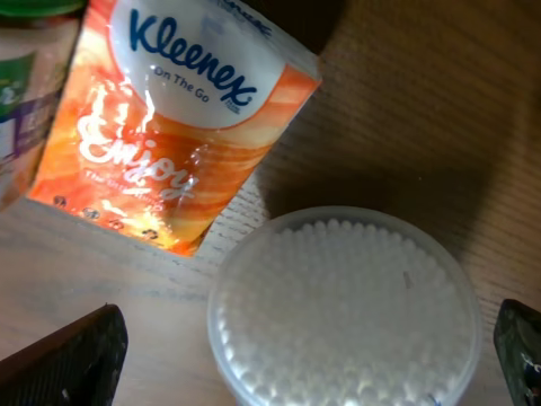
the jar range from camera (centimetres) = 6
fingertip-to-jar lateral offset (centimetres) = left 5
